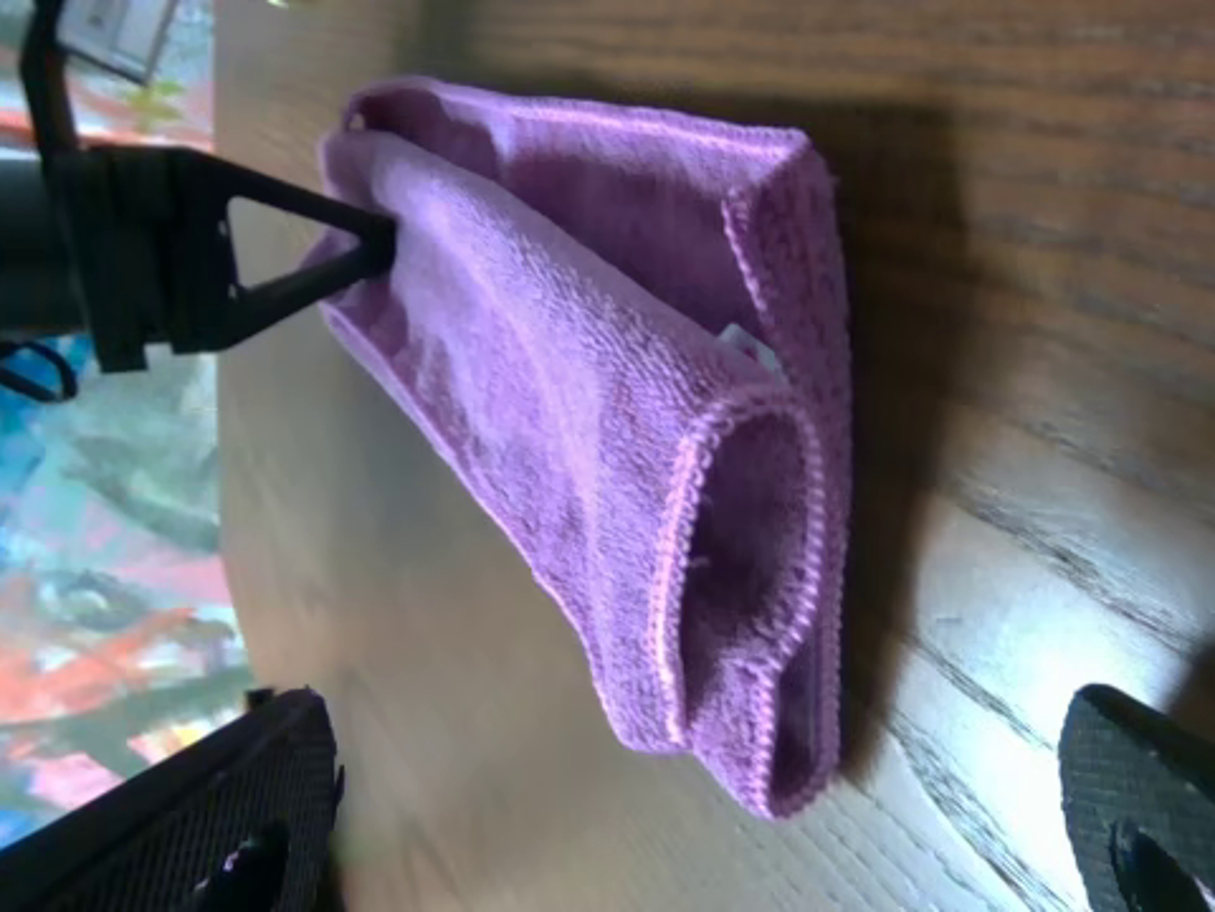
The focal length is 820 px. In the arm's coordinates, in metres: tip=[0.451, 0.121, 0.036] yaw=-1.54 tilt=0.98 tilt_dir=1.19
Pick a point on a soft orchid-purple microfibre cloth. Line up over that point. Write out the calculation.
Soft orchid-purple microfibre cloth: at (618, 229)
Going straight down, the gripper lands at: (947, 668)
Error right in the picture ≈ -0.087 m
Error up in the picture ≈ 0.076 m
Picture right, in the arm's axes = (cos(yaw), sin(yaw)) = (cos(-1.54), sin(-1.54)) = (0.031, -1.000)
Picture up, in the arm's axes = (-sin(yaw), cos(yaw)) = (1.000, 0.031)
Move = error right × picture right + error up × picture up = -0.087 × (0.031, -1.000) + 0.076 × (1.000, 0.031) = (0.073, 0.089) m
Target = tip + move = (0.451, 0.121) + (0.073, 0.089) = (0.524, 0.210) m
Length of the move = √(0.073² + 0.089²) = 0.115 m
Lined up before the move (within 0.02 m)? 0.115 ≥ 0.02, so no
